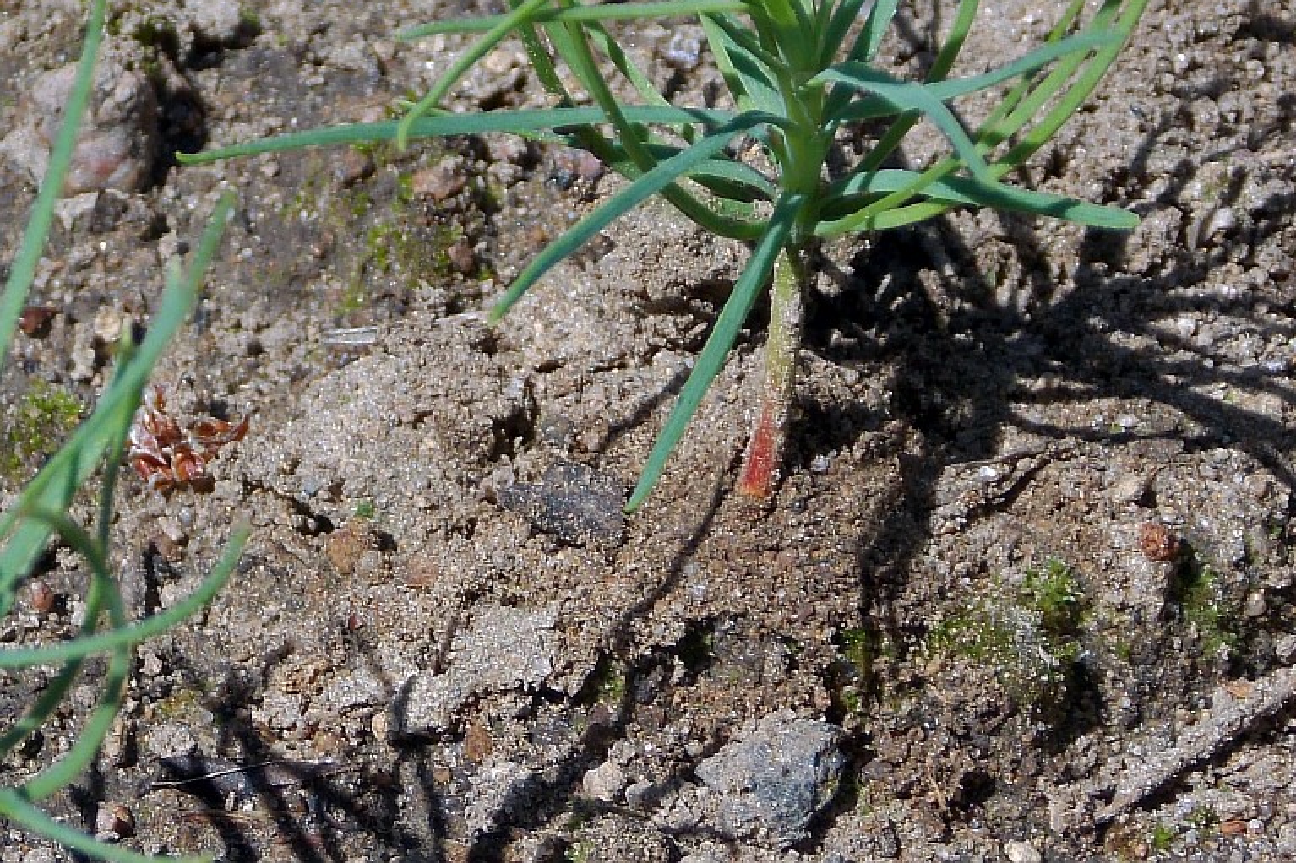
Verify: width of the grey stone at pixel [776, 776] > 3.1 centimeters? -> No
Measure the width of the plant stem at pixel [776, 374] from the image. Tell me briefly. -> About 0.3 centimeters.
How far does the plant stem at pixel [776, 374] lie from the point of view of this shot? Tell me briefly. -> 18.0 centimeters from the camera.
